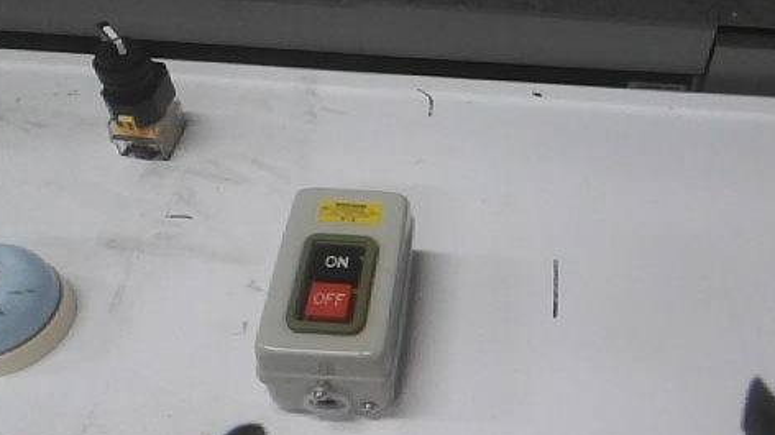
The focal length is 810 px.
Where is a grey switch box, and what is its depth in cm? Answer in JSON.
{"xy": [330, 335], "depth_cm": 33.6}
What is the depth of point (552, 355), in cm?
39.4
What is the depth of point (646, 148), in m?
0.489
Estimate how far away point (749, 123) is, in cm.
50.7
